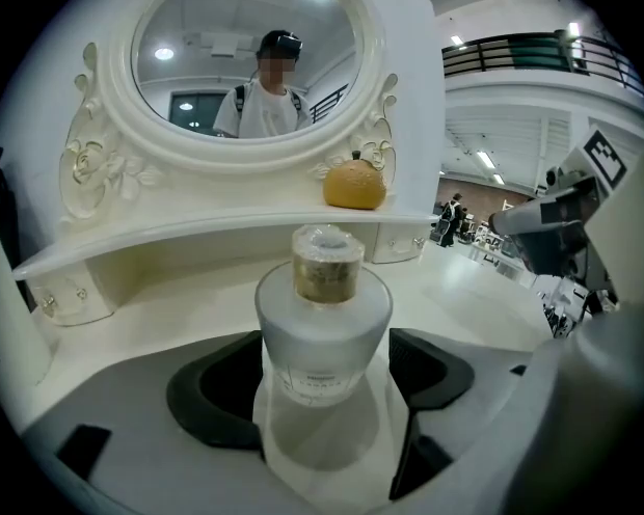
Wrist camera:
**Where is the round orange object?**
It is on the white shelf below the mirror.

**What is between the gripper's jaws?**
a frosted glass bottle

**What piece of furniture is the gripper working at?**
a white vanity table

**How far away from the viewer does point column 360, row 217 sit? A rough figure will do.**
The depth of point column 360, row 217 is 0.19m.

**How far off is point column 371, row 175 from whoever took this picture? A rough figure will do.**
The distance from the camera to point column 371, row 175 is 0.20m.

